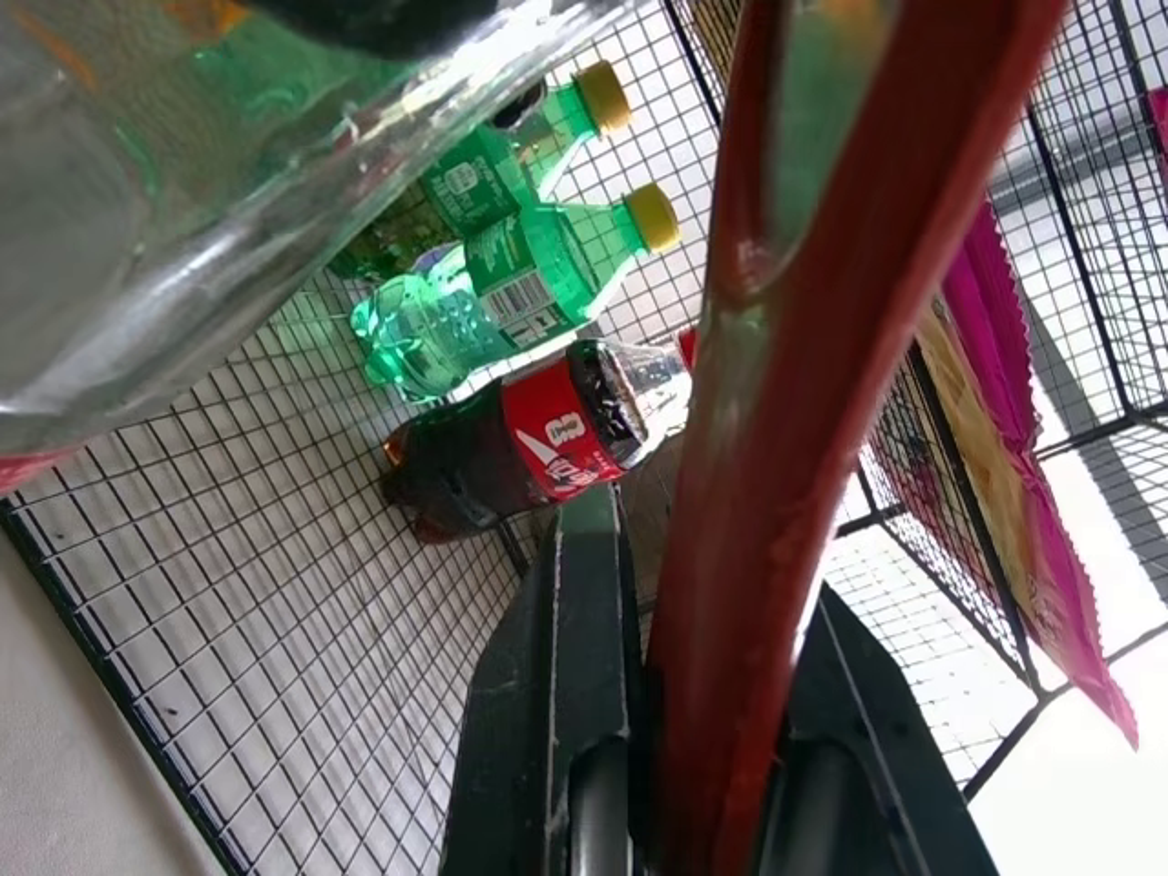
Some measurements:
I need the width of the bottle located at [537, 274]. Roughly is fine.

approximately 6 cm

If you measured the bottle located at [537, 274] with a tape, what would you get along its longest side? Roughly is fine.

approximately 15 cm

